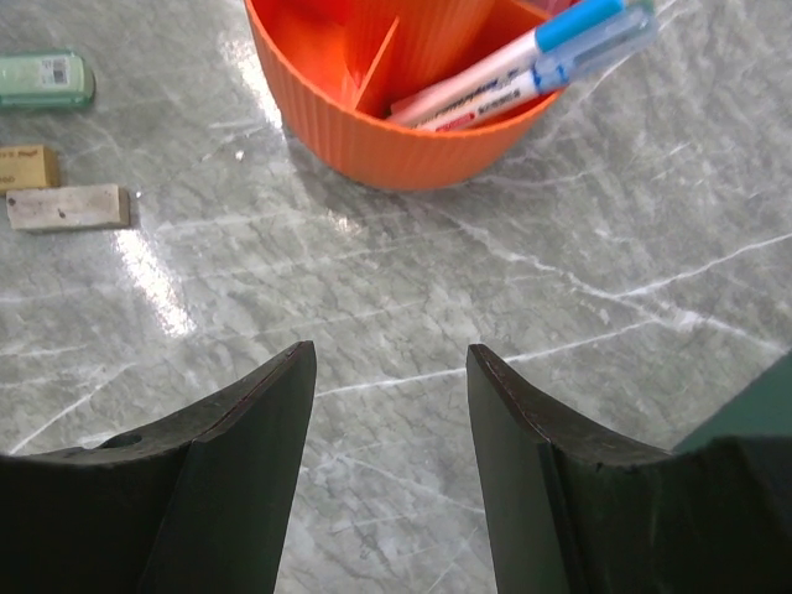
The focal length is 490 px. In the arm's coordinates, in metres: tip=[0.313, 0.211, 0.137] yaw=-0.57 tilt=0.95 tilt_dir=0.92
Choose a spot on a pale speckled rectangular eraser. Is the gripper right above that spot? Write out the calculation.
Pale speckled rectangular eraser: pixel (89, 207)
Going straight down, the gripper lands at: (372, 343)
Gap right in the picture ~ -0.146 m
Gap up in the picture ~ 0.069 m
Picture right, in the arm's axes = (cos(yaw), sin(yaw)) = (cos(-0.57), sin(-0.57)) = (0.842, -0.540)
Picture up, in the arm's axes = (-sin(yaw), cos(yaw)) = (0.540, 0.842)
Move = gap right * picture right + gap up * picture up = -0.146 * (0.842, -0.540) + 0.069 * (0.540, 0.842) = (-0.086, 0.137) m
Goal = tip + move = (0.313, 0.211) + (-0.086, 0.137) = (0.227, 0.348) m
Distance to move = sqrt((-0.086)**2 + 0.137**2) = 0.162 m
Lined up (within 0.02 m)? 0.162 >= 0.02, so no
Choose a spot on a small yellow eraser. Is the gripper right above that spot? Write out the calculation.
Small yellow eraser: pixel (29, 167)
Going straight down, the gripper lands at: (372, 343)
Gap right in the picture ~ -0.175 m
Gap up in the picture ~ 0.088 m
Picture right, in the arm's axes = (cos(yaw), sin(yaw)) = (cos(-0.57), sin(-0.57)) = (0.842, -0.540)
Picture up, in the arm's axes = (-sin(yaw), cos(yaw)) = (0.540, 0.842)
Move = gap right * picture right + gap up * picture up = -0.175 * (0.842, -0.540) + 0.088 * (0.540, 0.842) = (-0.100, 0.169) m
Goal = tip + move = (0.313, 0.211) + (-0.100, 0.169) = (0.213, 0.380) m
Distance to move = sqrt((-0.100)**2 + 0.169**2) = 0.196 m
Lined up (within 0.02 m)? 0.196 >= 0.02, so no
